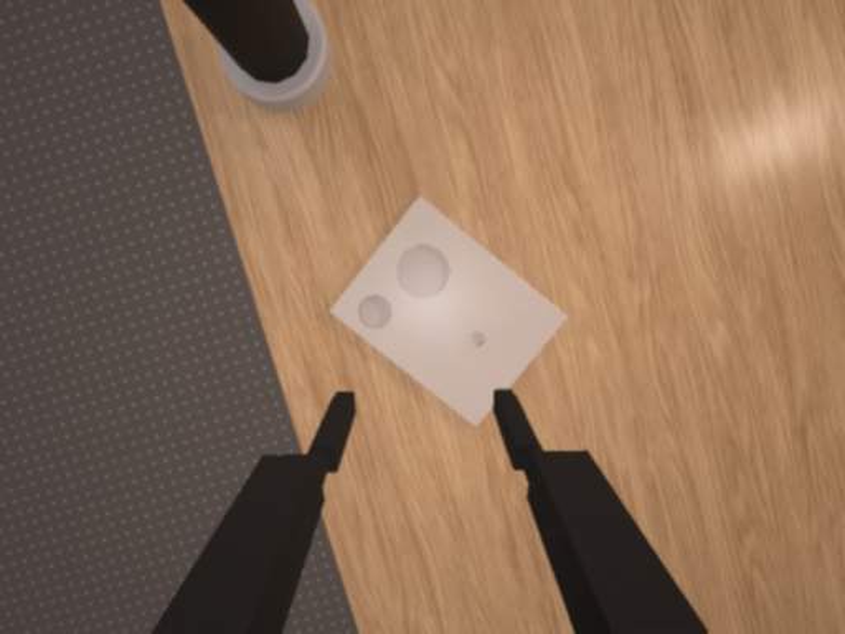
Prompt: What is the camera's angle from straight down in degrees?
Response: 4 degrees

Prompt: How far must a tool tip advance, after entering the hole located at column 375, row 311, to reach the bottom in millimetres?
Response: 8 millimeters

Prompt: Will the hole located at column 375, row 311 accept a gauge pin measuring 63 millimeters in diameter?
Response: No

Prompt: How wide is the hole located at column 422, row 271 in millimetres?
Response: 46 millimeters

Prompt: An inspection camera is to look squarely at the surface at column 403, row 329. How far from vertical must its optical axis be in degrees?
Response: 0 degrees

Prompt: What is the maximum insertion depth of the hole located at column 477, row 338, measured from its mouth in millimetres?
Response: 5 millimeters

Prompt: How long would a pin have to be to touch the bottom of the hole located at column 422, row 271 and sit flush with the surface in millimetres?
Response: 4 millimeters

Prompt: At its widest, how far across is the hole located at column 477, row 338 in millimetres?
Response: 13 millimeters

